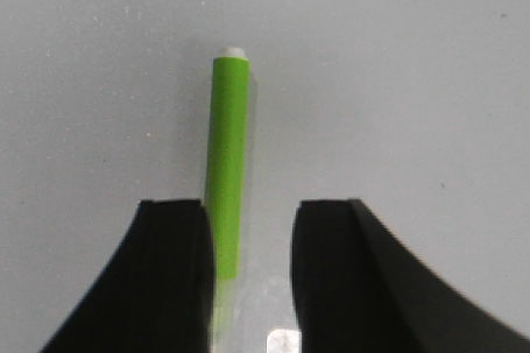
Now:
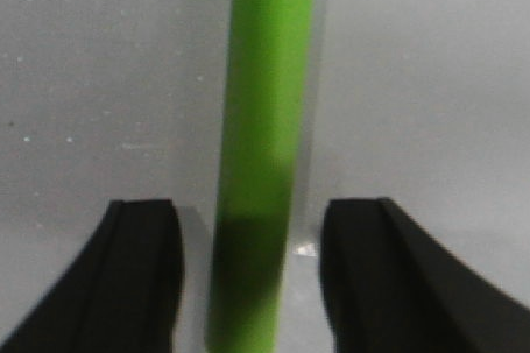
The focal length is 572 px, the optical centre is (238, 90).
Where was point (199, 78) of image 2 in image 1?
[195, 137]
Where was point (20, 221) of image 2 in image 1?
[101, 215]
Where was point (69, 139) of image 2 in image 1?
[130, 169]
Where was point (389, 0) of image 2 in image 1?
[283, 99]
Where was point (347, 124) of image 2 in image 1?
[268, 159]
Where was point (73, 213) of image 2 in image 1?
[130, 210]
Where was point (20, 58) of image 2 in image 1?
[109, 129]
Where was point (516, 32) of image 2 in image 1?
[343, 113]
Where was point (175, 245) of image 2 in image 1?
on the gripper
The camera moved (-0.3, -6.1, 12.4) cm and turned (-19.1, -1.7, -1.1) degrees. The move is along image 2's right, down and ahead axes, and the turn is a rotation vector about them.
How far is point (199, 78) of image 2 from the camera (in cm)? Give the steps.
In image 1: (195, 137)
Lens distortion: small
Without the rotation = (195, 137) rotated by (19.1, 1.7, 1.1) degrees = (212, -58)
Shift in y = -58 - 78 = -136 px
Pixels from centre = -58 - 90 = -148 px
Depth = (focal length · move down - pixels from centre · move ahead) / shift = (572 · (-6.1) - (-148) · 12.4) / (-136) = (-3489.2 - (-1835.2)) / (-136) = -1654 / (-136) = 12.2 cm
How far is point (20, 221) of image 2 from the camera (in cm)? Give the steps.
In image 1: (101, 215)
Lens distortion: small
Without the rotation = (101, 215) rotated by (19.1, 1.7, 1.1) degrees = (120, 19)
Shift in y = 19 - 221 = -202 px
Pixels from centre = 19 - 90 = -71 px
Depth = (focal length · move down - pixels from centre · move ahead) / shift = (572 · (-6.1) - (-71) · 12.4) / (-202) = (-3489.2 - (-880.4)) / (-202) = -2608.8 / (-202) = 12.9 cm
